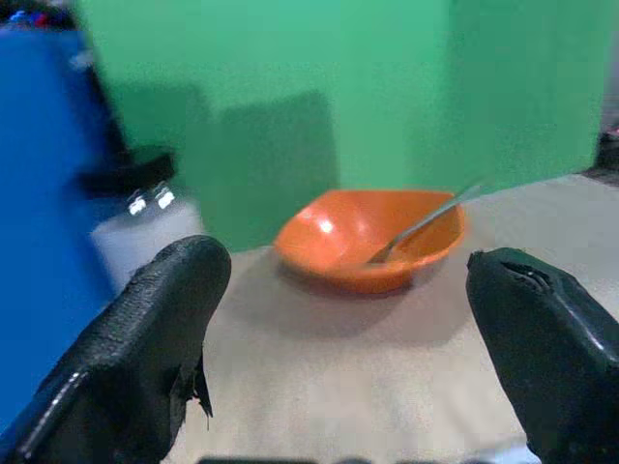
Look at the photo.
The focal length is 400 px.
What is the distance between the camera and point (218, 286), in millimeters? 98 millimeters
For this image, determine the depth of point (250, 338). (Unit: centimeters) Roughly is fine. 36 centimeters
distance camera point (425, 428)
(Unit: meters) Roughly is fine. 0.26 meters
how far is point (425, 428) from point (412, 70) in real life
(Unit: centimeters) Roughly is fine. 38 centimeters
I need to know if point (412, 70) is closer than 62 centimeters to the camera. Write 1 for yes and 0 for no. 1
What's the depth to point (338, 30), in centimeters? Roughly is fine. 42 centimeters
